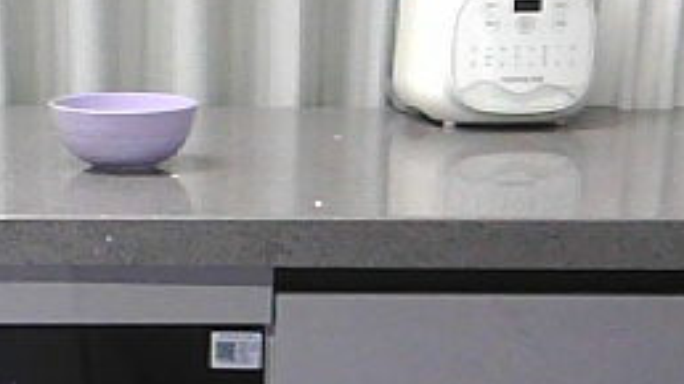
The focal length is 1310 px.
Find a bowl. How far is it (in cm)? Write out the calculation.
Pixel: (112, 128)
Edges: (59, 131), (189, 131)
Apparent size = 189 - 59 = 130 px
True size ≈ 11.2 cm
Depth = focal length * true size / apparent size = 1310 * 11.2 / 130 = 112.9 cm
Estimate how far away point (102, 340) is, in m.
1.018
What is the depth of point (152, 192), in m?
1.063
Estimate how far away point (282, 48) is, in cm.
157.3
